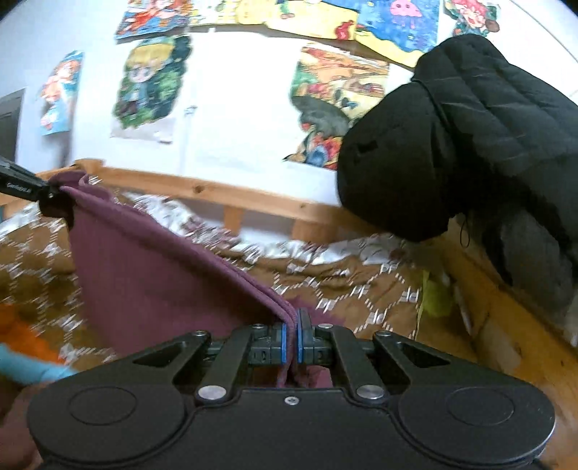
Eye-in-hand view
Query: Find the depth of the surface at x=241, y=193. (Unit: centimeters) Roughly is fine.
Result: 69
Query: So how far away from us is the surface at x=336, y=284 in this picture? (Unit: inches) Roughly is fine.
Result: 20
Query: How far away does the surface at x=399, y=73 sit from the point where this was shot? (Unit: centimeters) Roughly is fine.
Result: 62
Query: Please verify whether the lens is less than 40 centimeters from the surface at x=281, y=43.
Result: No.
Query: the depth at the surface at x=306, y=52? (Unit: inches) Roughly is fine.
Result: 24
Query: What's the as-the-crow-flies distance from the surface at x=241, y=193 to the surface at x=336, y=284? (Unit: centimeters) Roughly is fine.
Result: 36
